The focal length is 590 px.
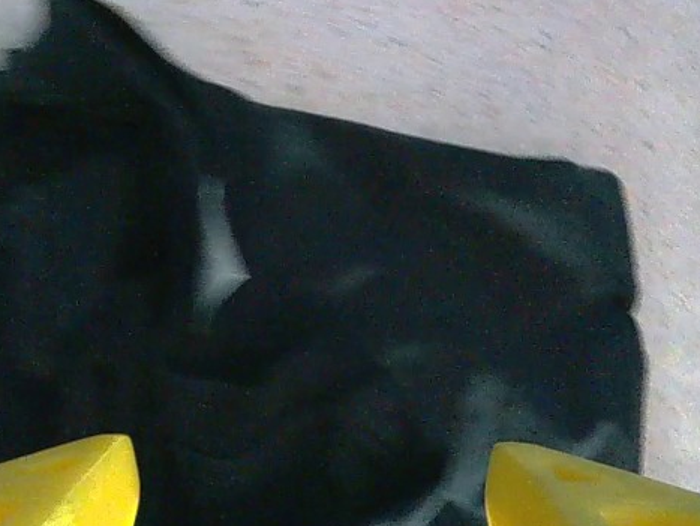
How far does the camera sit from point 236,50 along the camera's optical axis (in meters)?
0.231

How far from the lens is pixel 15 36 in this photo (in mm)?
186

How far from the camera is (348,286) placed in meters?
0.213

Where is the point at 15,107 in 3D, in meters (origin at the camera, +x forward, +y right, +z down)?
(0.162, -0.098, -0.046)

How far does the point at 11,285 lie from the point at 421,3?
227mm

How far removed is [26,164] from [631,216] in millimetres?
339

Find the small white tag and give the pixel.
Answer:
(216, 258)

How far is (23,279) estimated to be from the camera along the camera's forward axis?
0.156 metres

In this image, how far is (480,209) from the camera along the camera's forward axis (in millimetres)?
257

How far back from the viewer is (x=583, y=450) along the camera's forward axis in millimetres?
255

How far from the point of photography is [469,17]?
304 mm

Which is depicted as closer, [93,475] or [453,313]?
[93,475]

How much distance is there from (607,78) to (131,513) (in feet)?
1.209

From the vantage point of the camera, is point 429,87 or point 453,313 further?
point 429,87

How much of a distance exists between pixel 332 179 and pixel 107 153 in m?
0.089

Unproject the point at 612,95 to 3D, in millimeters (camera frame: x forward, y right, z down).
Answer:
(368, 160, -103)

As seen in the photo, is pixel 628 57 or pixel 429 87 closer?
pixel 429 87

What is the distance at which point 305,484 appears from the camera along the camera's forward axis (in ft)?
0.547
